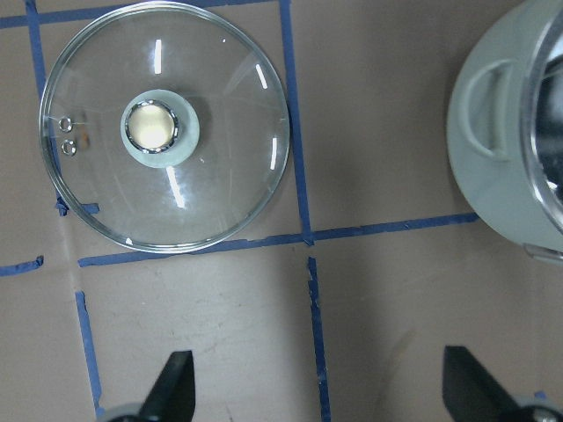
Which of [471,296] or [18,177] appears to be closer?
[18,177]

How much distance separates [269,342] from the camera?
0.431 m

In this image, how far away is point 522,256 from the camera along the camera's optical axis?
43.2cm

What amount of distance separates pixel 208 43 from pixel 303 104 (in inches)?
4.26

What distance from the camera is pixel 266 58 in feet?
1.298

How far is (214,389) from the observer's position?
0.435 metres

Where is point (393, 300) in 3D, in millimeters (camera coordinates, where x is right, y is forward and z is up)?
(115, 431, -95)

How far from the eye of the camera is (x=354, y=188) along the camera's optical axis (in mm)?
415

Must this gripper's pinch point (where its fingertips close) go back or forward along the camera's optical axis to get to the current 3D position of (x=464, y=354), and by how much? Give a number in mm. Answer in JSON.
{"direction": "back", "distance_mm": 25}

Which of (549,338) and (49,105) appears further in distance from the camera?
(549,338)

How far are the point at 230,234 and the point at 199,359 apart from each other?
14.1 cm

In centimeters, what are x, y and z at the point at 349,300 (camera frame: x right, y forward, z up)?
(6.8, 42.9, -9.5)

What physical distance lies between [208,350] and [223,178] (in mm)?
183

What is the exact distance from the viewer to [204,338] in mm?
428

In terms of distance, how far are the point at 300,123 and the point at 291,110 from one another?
0.051 ft

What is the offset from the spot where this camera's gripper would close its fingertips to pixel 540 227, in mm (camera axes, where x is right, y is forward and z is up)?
(182, 148, 46)

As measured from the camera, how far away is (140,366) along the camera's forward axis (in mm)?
428

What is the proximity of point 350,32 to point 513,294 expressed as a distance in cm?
32.4

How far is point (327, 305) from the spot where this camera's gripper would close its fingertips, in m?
0.274

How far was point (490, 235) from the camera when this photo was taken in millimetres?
427

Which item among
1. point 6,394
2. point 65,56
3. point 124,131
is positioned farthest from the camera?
point 6,394

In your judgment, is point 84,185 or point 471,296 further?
point 471,296

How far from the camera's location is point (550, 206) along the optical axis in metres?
0.287

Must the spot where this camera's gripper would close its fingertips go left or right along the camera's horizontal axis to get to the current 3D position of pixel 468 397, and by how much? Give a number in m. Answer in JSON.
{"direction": "right", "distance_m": 0.045}

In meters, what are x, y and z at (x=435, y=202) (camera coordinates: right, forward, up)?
(0.156, 0.421, 0.008)

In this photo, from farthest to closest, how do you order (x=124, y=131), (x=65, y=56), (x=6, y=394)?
1. (x=6, y=394)
2. (x=65, y=56)
3. (x=124, y=131)
